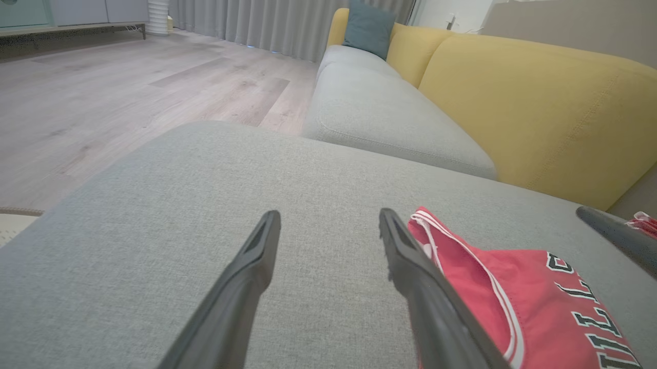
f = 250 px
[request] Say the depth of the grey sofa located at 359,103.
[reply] 78.2 cm
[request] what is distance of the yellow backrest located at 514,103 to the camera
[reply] 75.9 cm
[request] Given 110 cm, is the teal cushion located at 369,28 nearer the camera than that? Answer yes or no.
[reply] no
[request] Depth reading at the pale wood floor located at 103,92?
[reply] 127.5 cm
